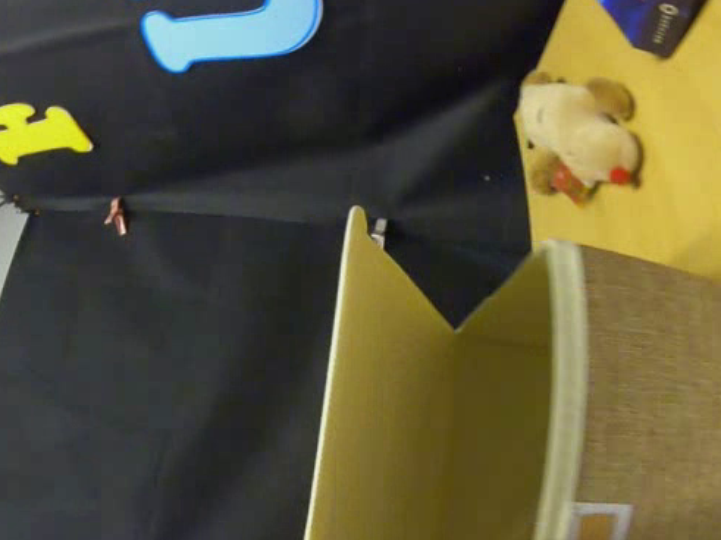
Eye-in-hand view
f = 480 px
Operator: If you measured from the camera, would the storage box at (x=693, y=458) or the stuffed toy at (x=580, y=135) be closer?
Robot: The storage box, I think.
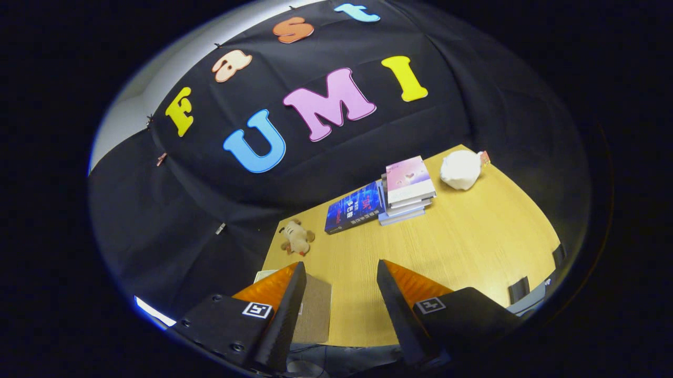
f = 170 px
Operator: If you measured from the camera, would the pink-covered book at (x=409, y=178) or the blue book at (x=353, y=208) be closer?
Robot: The pink-covered book, I think.
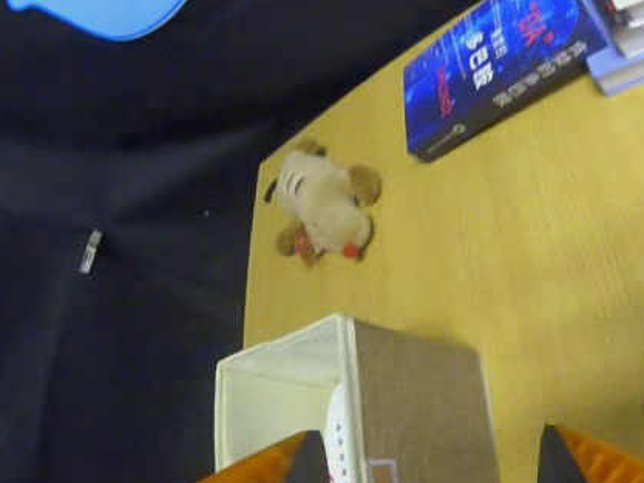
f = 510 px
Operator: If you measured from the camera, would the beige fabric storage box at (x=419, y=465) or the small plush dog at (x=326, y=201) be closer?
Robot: The beige fabric storage box, I think.
